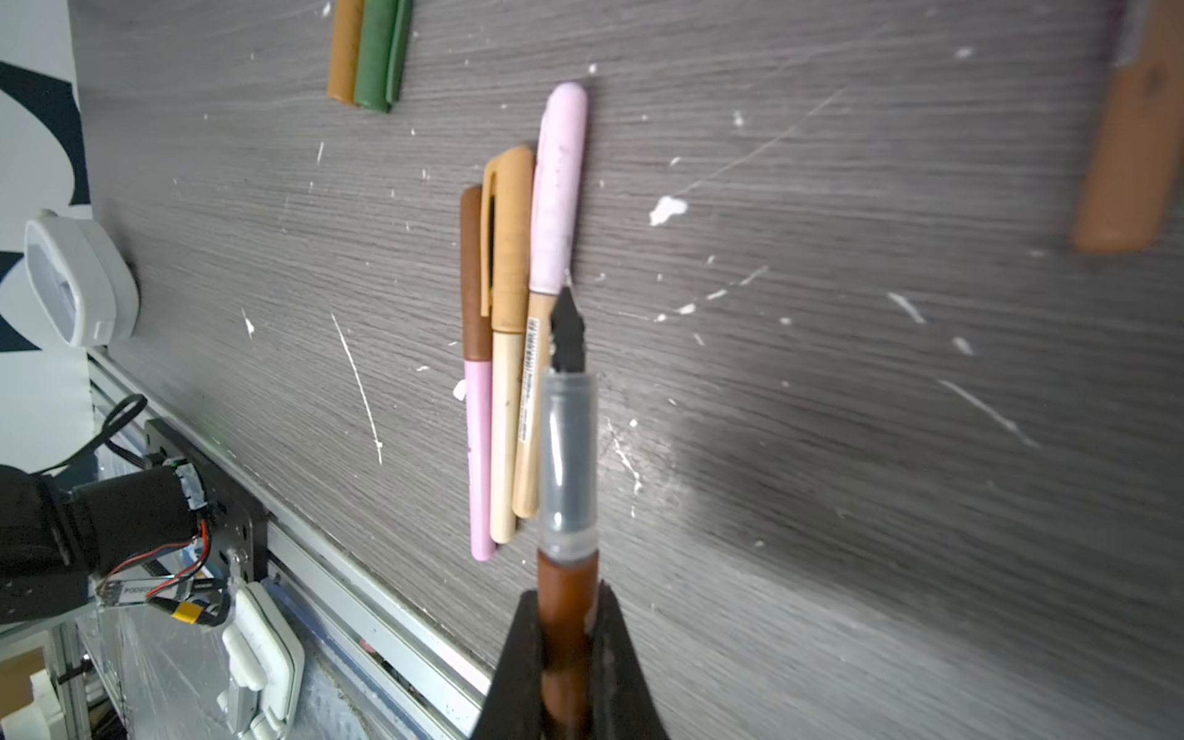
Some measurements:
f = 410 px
What's the distance to the pink cap @ (565, 116) from the camera position? A rough figure will do. Answer: It's 12 cm away.
Let me know whether the pink cap @ (565, 116) exceeds 3 cm in width. Return a boolean. Answer: False
